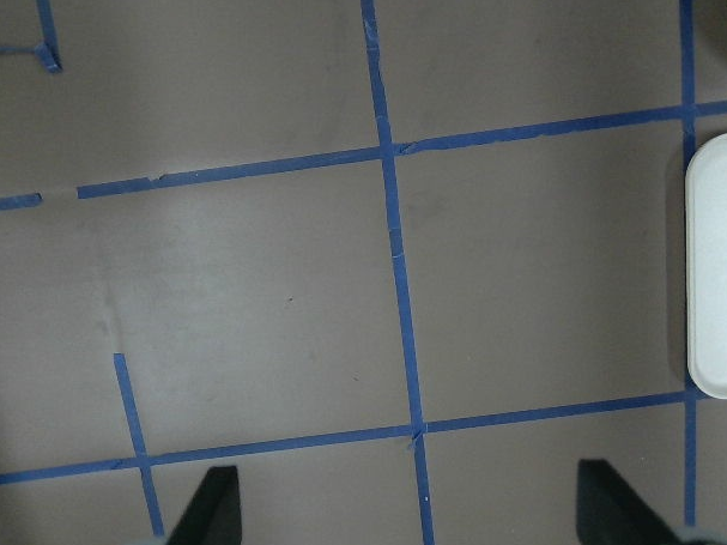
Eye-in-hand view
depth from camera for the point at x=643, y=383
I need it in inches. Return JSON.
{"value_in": 18.9}

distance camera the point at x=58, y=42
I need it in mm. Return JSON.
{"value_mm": 424}

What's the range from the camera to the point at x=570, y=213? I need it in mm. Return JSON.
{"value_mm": 452}

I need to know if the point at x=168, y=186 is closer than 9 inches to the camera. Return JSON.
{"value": false}

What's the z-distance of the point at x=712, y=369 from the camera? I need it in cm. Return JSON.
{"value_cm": 47.6}

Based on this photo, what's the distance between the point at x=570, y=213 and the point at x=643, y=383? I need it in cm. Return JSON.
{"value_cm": 16.5}

